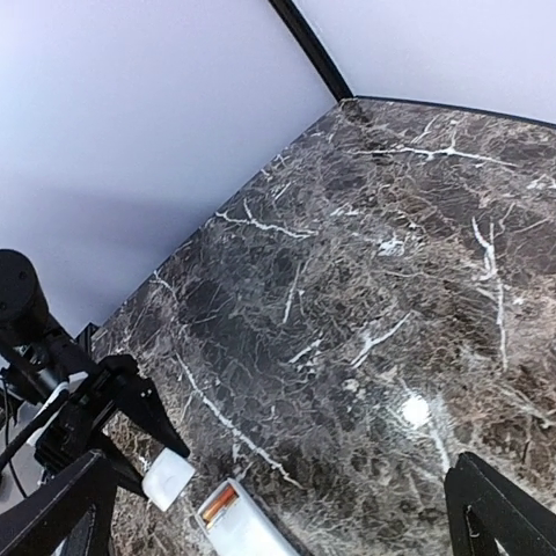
How far forward of the tool tip is the small white battery cover at pixel column 169, row 474, along the tool axis?
A: 6 cm B: 13 cm C: 9 cm D: 4 cm
Answer: B
Say whether the small white battery cover at pixel column 169, row 474 is left of the gripper.
A: Yes B: No
Answer: A
